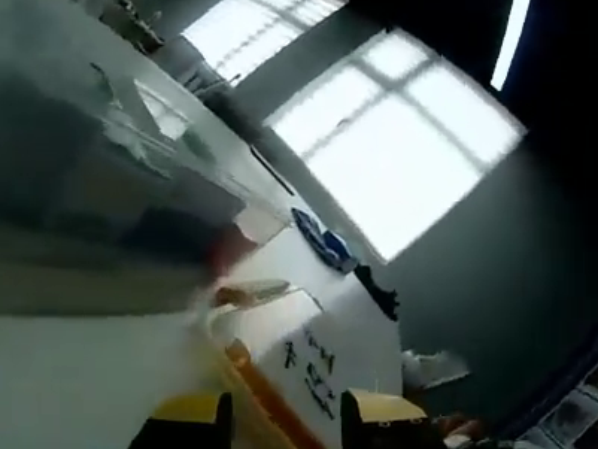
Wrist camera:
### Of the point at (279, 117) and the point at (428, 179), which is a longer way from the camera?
the point at (279, 117)

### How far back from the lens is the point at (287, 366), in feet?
~0.8 feet

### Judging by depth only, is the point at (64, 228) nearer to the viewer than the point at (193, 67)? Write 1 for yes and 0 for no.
1

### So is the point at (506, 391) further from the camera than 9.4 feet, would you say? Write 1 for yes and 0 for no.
0

